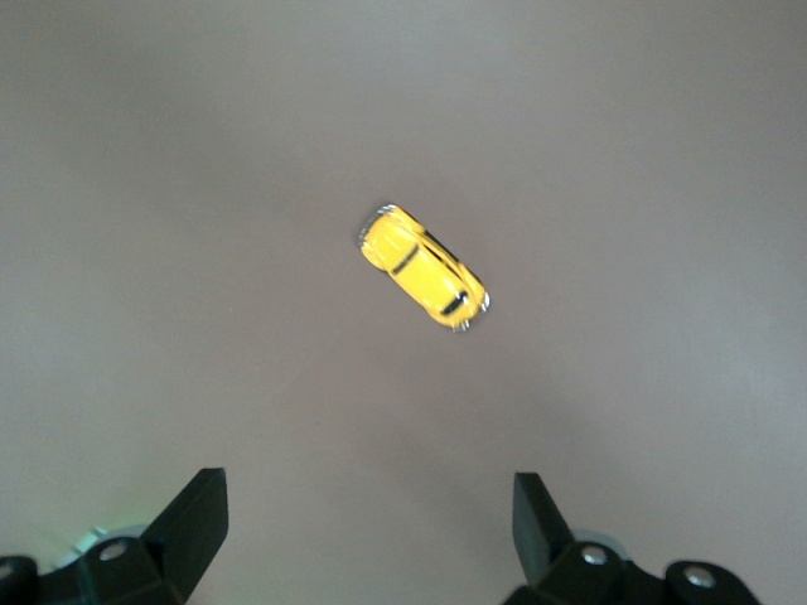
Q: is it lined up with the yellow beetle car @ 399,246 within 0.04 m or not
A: no
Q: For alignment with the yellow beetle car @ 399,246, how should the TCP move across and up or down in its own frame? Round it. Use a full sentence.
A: The alignment correction needed for the yellow beetle car @ 399,246 in the gripper frame is 1 cm to the right and 8 cm up.
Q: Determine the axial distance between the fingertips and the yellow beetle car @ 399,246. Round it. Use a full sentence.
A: To be level with the yellow beetle car @ 399,246, the gripper must still advance 21 cm.
